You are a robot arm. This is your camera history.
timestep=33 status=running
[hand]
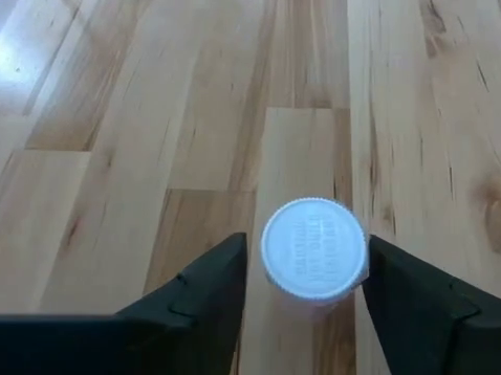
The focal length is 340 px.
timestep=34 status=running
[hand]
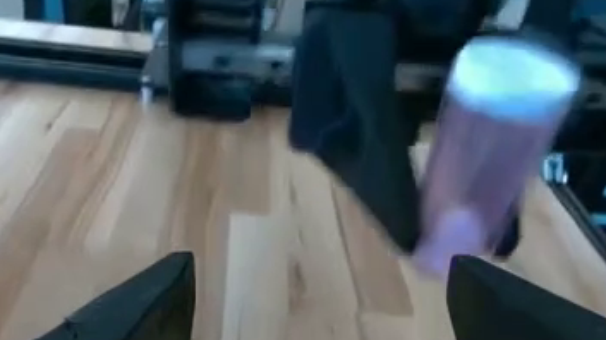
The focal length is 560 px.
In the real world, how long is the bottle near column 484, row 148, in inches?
approximately 2.5 inches

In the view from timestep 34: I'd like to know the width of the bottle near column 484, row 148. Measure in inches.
approximately 0.9 inches

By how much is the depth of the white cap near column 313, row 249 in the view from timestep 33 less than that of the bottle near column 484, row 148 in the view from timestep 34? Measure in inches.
1.7 inches

